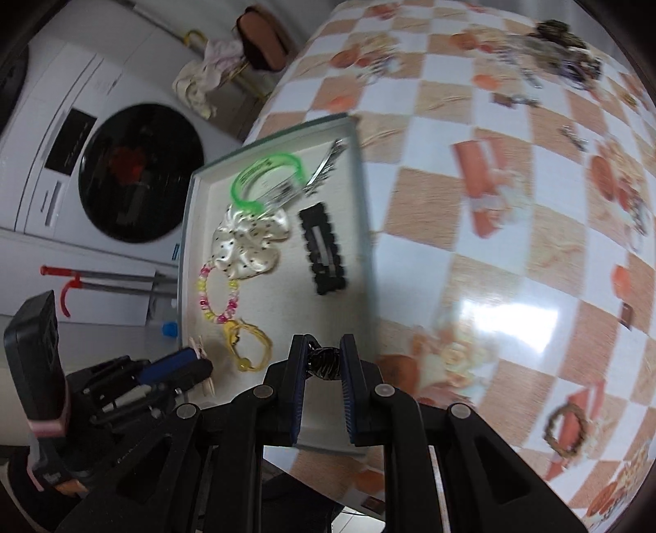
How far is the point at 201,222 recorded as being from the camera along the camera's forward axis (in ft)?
0.94

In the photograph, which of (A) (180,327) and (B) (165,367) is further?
(A) (180,327)

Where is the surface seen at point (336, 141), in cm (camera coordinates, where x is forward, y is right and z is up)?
(21.7, 1.5, 13.3)

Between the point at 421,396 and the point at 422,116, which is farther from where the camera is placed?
the point at 422,116

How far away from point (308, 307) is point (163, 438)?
0.17m

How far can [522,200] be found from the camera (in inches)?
6.03

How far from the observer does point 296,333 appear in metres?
0.22

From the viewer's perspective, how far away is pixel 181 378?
0.16m

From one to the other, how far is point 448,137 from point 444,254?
0.378 feet

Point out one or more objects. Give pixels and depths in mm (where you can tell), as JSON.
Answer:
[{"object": "brown beaded bracelet", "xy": [567, 427]}, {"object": "table", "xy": [512, 287], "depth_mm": 153}]

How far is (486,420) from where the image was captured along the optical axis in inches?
5.73

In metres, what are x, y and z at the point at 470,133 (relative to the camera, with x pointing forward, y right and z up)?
(0.176, 0.139, 0.136)

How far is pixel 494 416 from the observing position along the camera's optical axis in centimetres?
14.3

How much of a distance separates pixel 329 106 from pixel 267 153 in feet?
0.31

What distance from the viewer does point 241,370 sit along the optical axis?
241mm

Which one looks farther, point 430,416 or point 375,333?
point 375,333

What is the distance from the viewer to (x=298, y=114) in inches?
10.16

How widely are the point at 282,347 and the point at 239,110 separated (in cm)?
134.2
